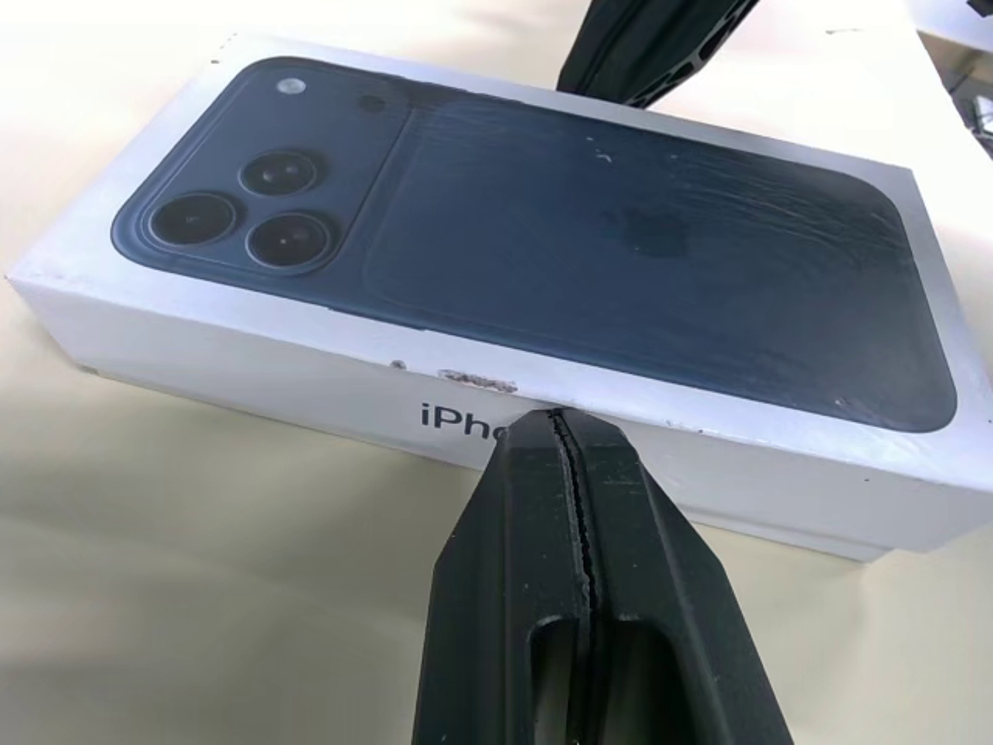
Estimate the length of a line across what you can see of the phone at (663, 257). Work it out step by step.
True size: about 15.4 cm
Edge pixels: (173, 152), (930, 314)
Apparent size = sqrt((930 - 173)^2 + (314 - 152)^2) = 774 px
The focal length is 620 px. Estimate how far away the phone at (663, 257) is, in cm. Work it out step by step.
Distance = focal length * true size / apparent size = 620 * 15.4 / 774 = 12.3 cm
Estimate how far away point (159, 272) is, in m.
0.106
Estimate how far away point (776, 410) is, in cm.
9.9
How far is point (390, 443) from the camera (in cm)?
12.3
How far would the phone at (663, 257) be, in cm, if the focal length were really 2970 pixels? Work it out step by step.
Distance = focal length * true size / apparent size = 2970 * 15.4 / 774 = 59.1 cm
